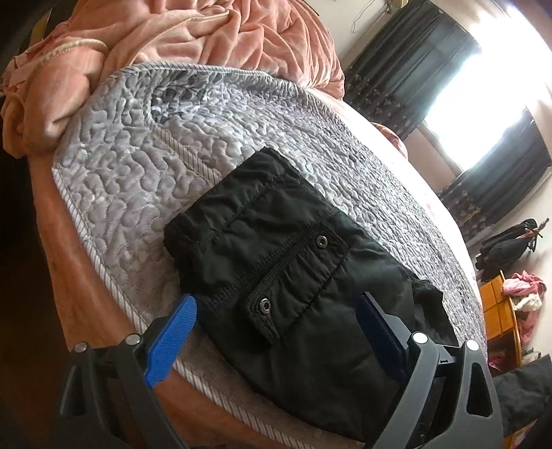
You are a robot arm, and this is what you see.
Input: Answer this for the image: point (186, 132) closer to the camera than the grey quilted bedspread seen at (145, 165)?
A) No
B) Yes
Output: A)
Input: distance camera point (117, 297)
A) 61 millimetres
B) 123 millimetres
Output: B)
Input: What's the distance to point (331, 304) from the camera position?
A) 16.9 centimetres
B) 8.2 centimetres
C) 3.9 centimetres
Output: A)
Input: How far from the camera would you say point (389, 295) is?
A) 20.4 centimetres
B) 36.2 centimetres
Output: A)
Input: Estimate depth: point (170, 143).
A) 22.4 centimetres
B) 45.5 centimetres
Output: A)
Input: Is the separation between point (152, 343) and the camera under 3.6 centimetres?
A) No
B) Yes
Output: A)
